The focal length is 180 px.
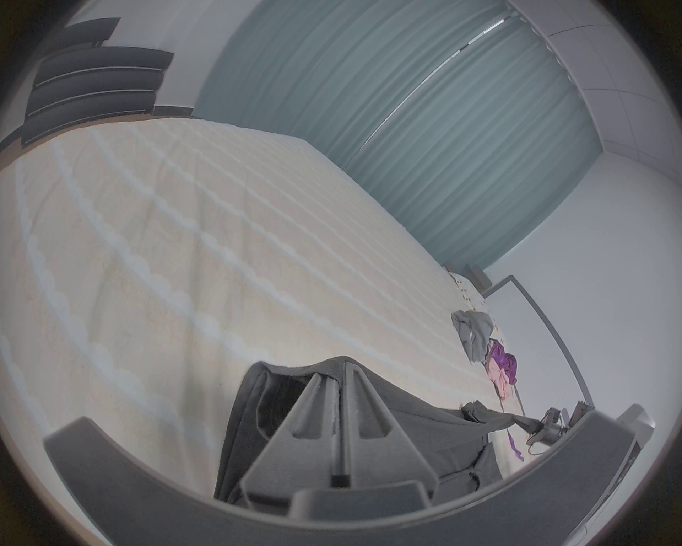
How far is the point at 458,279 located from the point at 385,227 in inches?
37.89

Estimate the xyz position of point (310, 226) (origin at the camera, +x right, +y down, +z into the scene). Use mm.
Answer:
(-58, -91, 348)

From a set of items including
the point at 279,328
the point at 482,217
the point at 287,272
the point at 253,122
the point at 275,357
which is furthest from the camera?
the point at 482,217

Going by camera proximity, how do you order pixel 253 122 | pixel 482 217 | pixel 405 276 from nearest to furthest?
1. pixel 405 276
2. pixel 253 122
3. pixel 482 217

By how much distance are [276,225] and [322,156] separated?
0.962 metres

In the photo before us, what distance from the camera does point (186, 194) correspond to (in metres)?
0.189

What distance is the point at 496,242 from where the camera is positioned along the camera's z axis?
4.790 ft

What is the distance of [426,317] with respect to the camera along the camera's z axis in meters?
0.464

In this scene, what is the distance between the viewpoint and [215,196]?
0.734ft

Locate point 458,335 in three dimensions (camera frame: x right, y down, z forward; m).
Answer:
(0.430, 0.225, 0.581)

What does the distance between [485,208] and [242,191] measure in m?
1.830

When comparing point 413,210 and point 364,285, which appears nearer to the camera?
point 364,285

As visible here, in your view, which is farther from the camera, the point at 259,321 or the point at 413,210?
the point at 413,210

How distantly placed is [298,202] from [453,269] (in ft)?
5.768

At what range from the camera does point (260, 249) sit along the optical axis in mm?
226

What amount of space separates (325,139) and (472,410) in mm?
1697

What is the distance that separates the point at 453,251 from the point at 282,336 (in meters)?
1.861

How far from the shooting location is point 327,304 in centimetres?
25.0

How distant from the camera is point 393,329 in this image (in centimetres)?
32.2

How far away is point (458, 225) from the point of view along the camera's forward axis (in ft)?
4.791

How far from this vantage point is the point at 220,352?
5.03 inches

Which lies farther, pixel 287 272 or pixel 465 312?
pixel 465 312

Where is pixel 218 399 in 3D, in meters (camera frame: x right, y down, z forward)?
(-0.090, 0.093, 0.104)
